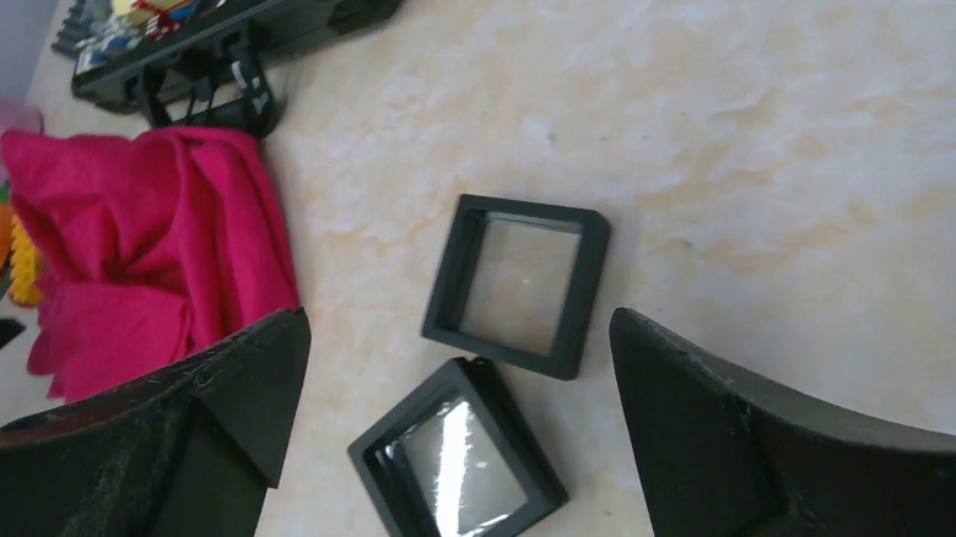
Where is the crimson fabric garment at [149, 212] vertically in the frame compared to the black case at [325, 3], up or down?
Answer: down
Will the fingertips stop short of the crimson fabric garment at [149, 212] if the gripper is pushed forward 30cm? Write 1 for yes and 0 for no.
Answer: 0
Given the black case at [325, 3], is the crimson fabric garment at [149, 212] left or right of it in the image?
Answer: left
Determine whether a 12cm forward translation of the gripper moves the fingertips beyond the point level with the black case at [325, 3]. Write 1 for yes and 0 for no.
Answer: 0
